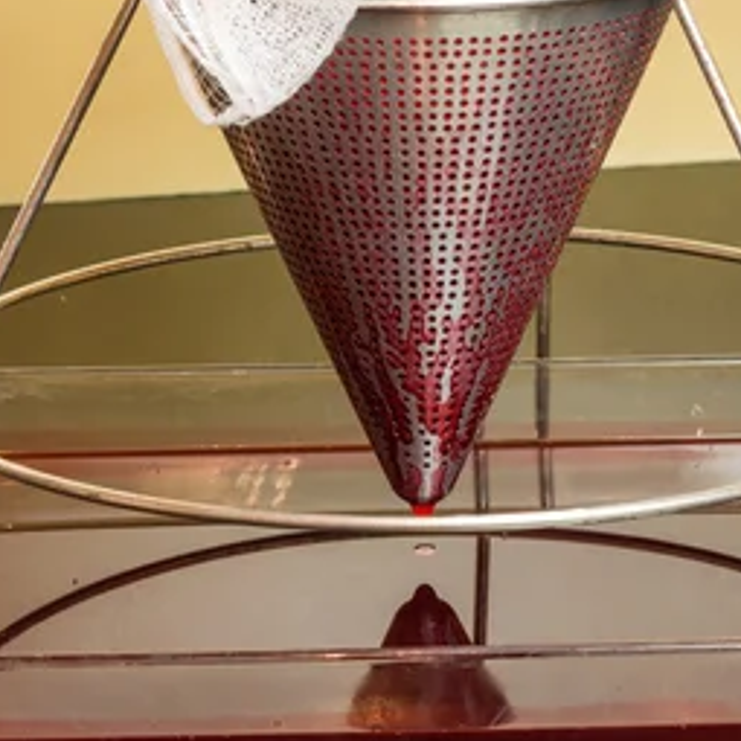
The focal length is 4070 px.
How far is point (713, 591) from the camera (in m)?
1.099
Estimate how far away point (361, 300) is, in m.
1.069
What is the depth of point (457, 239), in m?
1.051
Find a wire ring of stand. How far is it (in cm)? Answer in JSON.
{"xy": [446, 518], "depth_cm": 101.2}
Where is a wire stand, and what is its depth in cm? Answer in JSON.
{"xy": [446, 524], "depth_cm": 100.7}
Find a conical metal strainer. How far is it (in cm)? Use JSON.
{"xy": [480, 39], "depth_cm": 101.2}
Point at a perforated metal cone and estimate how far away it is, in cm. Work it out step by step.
Pixel: (443, 199)
Opposite edges: (361, 419), (518, 13)
Apparent span = sqrt((518 - 361)^2 + (419 - 13)^2) = 435 px
True span ≈ 11.2 cm
Distance = focal length * true span / apparent span = 4070 * 11.2 / 435 = 104.8 cm
